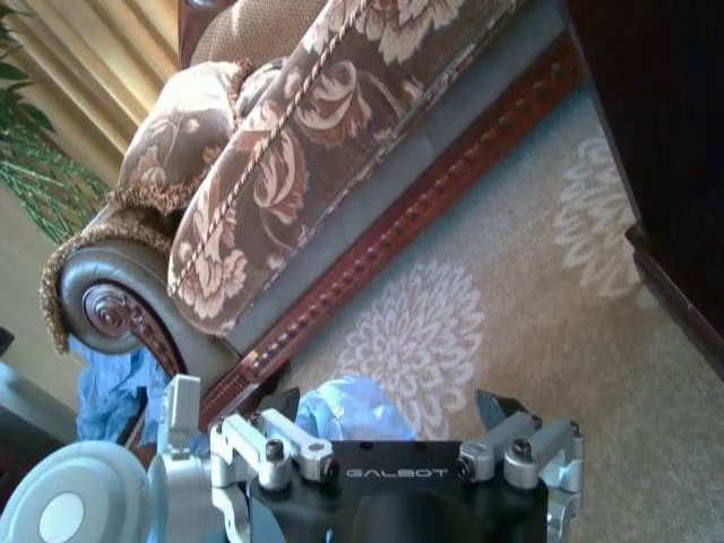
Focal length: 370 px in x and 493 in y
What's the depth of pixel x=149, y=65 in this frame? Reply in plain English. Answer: It's 230.5 cm away.
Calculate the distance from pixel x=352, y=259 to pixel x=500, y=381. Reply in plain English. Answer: They're about 41.8 cm apart.
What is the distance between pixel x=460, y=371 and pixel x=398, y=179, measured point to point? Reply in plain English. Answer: roughly 34.1 cm
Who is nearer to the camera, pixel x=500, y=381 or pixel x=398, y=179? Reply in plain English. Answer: pixel x=500, y=381
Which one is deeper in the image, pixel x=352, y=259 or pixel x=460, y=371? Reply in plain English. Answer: I'd go with pixel x=352, y=259.
